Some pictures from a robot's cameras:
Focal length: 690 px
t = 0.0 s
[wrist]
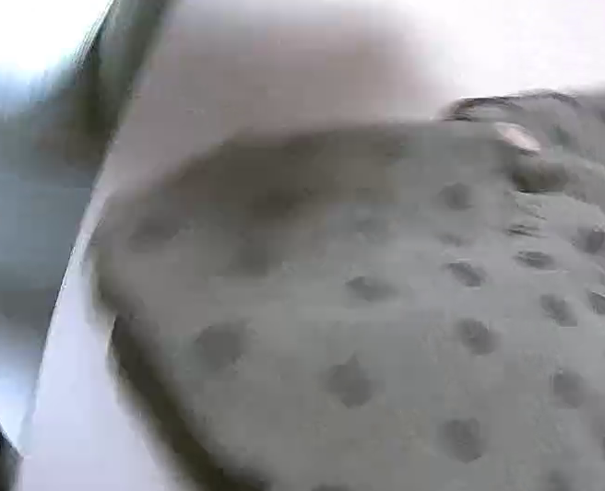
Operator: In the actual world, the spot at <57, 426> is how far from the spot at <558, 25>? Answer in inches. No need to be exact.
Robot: Taking depth into account, the spot at <57, 426> and the spot at <558, 25> are 12 inches apart.
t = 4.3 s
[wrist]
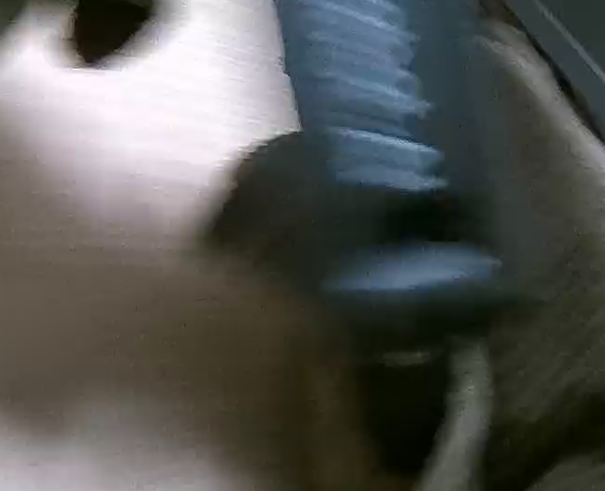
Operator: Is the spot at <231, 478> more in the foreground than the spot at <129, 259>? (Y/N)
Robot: Y
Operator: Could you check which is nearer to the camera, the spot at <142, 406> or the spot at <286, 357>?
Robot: The spot at <142, 406> and the spot at <286, 357> differ in depth, and the closer of them is the spot at <142, 406>.
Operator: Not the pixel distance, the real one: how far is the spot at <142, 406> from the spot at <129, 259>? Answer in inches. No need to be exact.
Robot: Taking depth into account, the spot at <142, 406> and the spot at <129, 259> are 2 inches apart.
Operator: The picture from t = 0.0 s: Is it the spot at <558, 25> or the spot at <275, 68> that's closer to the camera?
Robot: Between the spot at <558, 25> and the spot at <275, 68>, the one closer to the camera is the spot at <275, 68>.
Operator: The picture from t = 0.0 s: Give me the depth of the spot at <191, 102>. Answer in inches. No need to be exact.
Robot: Seen from the camera, the spot at <191, 102> lies at a depth of 10 inches.
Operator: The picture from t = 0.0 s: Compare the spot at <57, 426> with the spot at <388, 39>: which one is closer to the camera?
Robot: Comparing how far the spot at <57, 426> and the spot at <388, 39> are from the camera, the nearer is the spot at <57, 426>.
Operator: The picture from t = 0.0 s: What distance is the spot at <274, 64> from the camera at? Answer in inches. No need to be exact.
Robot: From where the picture was taken, the spot at <274, 64> is about 10 inches away.
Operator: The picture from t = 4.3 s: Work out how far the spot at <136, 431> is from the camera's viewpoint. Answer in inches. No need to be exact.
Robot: The spot at <136, 431> appears at a camera distance of 7 inches.
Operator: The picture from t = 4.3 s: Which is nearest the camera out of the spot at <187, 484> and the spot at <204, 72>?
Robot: Looking at the spot at <187, 484> and the spot at <204, 72>, the camera sits closer to the spot at <187, 484>.
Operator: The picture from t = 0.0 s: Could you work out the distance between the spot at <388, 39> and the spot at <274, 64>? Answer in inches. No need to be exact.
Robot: The direct distance between the spot at <388, 39> and the spot at <274, 64> works out to 2 inches.
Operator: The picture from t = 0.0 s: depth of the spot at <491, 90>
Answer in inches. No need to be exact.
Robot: The scene depth at the spot at <491, 90> is 12 inches.
